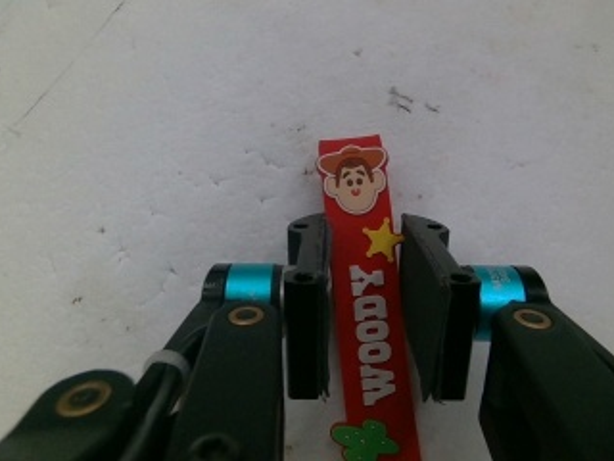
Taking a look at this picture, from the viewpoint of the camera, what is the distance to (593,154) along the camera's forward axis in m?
0.113

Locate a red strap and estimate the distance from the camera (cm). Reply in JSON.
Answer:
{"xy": [365, 317], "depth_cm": 8.9}

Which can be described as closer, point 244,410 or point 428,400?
point 244,410

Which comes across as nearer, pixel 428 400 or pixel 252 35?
pixel 428 400

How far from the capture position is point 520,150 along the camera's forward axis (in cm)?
11.5

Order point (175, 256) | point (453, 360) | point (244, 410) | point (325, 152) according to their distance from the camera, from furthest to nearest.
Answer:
point (175, 256) > point (325, 152) > point (453, 360) > point (244, 410)

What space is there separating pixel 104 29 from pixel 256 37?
0.171 feet

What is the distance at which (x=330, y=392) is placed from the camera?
0.106 meters

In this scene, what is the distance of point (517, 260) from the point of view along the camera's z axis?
10.8 centimetres

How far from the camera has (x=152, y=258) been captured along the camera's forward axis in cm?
12.0

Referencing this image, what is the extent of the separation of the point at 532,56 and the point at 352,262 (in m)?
0.090

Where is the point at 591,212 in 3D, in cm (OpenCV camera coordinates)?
(7.7, -0.5, 10.9)

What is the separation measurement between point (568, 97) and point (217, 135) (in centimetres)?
10.4

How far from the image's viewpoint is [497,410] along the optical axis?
68 mm

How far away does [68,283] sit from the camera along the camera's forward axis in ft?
0.396

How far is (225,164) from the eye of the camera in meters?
0.124

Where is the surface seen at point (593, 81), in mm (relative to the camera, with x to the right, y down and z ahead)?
(84, -44, 118)
